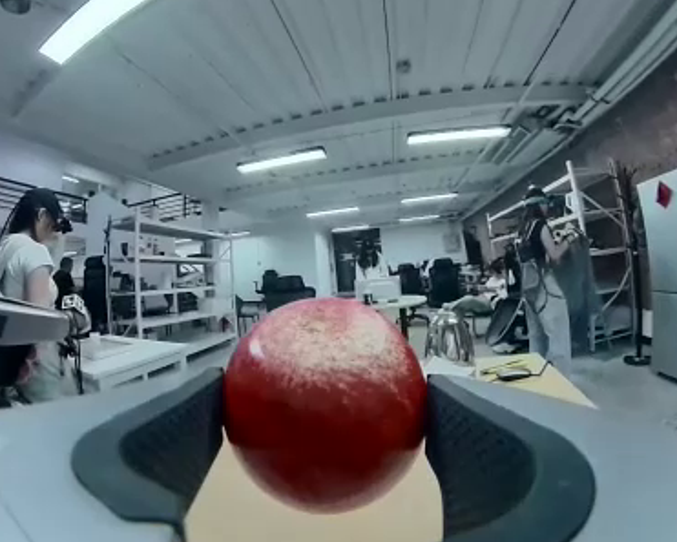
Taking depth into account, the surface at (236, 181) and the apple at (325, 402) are 4.74 m apart.
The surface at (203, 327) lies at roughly 4.32 m from the camera.
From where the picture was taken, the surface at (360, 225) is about 5.33 m away.
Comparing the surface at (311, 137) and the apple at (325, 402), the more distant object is the surface at (311, 137).
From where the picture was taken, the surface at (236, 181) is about 4.23 m away.
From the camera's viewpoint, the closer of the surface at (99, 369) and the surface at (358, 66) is the surface at (99, 369).
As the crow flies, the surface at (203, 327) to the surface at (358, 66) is 4.33 m.
